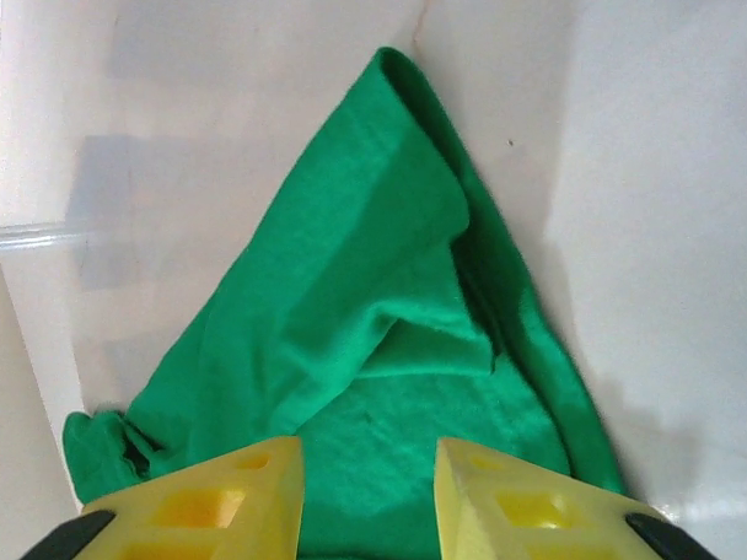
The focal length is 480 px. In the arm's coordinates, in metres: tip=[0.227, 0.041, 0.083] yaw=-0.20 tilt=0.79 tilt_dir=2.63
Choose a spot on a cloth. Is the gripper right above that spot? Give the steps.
Cloth: pixel (374, 327)
Where the gripper would land: (538, 357)
Error right in the picture ~ -0.053 m
Error up in the picture ~ -0.001 m
Picture right, in the arm's axes = (cos(yaw), sin(yaw)) = (cos(-0.20), sin(-0.20)) = (0.980, -0.199)
Picture up, in the arm's axes = (-sin(yaw), cos(yaw)) = (0.199, 0.980)
Move = error right * picture right + error up * picture up = -0.053 * (0.980, -0.199) + (-0.001) * (0.199, 0.980) = (-0.052, 0.010) m
Goal = tip + move = (0.227, 0.041) + (-0.052, 0.010) = (0.175, 0.051) m
Length of the move = sqrt((-0.052)**2 + 0.010**2) = 0.053 m
Lined up (within 0.02 m)? 0.053 >= 0.02, so no
